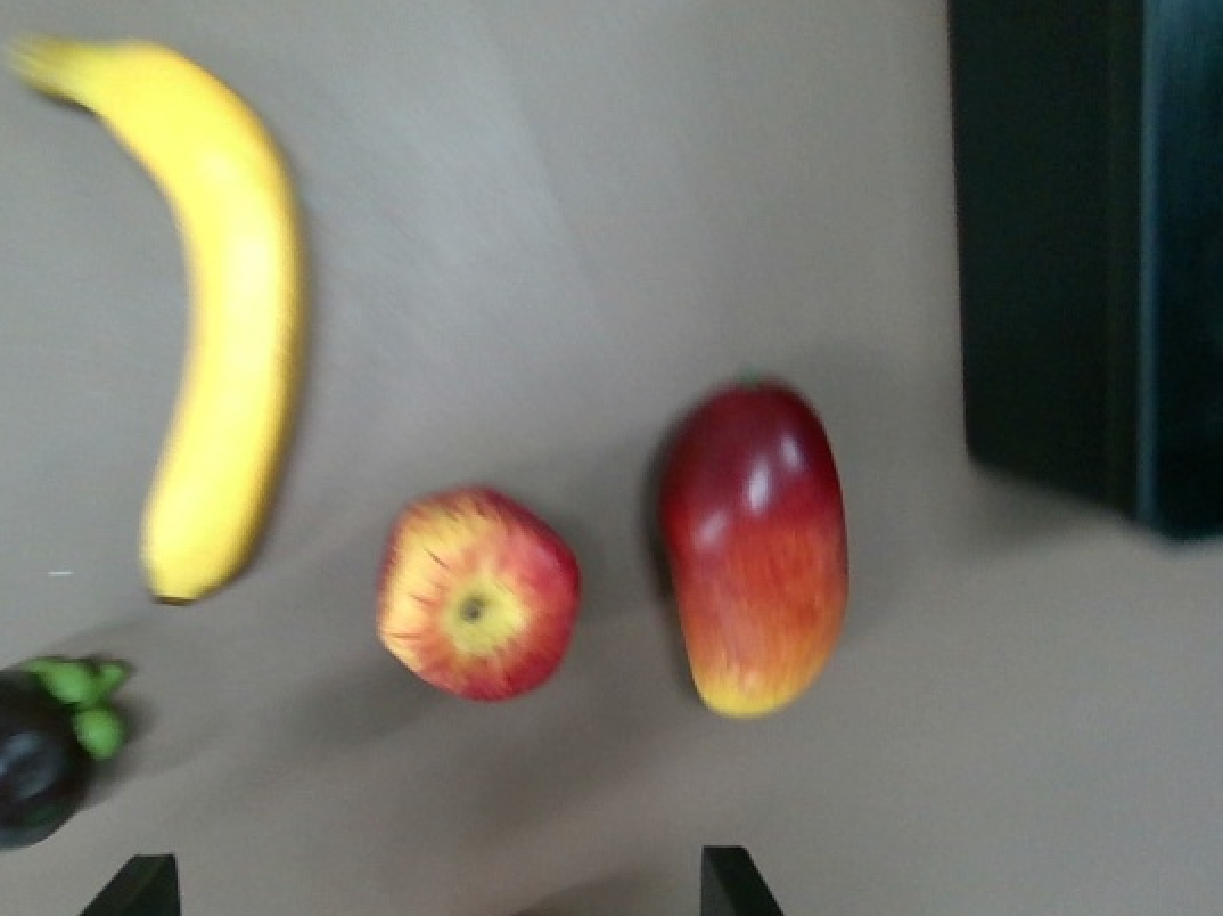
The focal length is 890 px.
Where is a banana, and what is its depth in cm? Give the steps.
Position in the image: (212, 160)
Opposite edges: (129, 41), (260, 535)
Span in the image = √((260 - 129)² + (535 - 41)²) = 511 px
Real span ≈ 16.2 cm
Distance = focal length × real span / span in the image = 890 × 16.2 / 511 = 28.2 cm
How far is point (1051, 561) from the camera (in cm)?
35.8
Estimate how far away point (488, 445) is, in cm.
32.9
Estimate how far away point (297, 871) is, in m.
0.358
